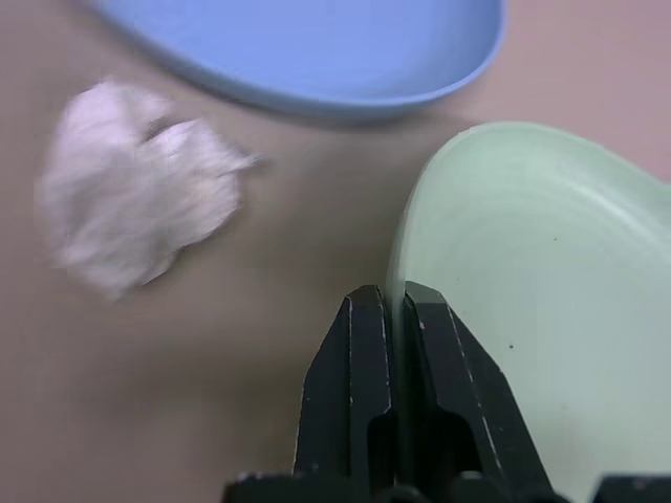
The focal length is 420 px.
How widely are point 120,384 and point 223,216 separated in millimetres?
50

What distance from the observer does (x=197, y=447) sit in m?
0.103

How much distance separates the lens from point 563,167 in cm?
16.4

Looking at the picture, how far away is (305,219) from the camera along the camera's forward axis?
13.7 cm

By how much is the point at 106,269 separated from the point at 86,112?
37 millimetres

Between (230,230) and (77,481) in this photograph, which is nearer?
(77,481)

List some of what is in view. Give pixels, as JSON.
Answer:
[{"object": "green plate", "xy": [545, 283]}]

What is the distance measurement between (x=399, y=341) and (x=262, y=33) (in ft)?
0.430

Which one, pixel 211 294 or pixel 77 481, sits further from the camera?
pixel 211 294

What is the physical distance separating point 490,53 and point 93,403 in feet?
0.650

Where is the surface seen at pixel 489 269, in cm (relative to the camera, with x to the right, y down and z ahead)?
(5.3, 0.6, 13.7)

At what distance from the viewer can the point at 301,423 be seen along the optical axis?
0.062m

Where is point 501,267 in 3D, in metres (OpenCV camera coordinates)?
(0.059, 0.006, 0.141)

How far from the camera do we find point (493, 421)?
0.206ft

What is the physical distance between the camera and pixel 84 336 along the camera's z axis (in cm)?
10.3

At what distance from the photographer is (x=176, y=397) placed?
0.105m

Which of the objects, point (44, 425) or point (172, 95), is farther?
point (172, 95)

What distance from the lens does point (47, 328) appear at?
0.101 meters
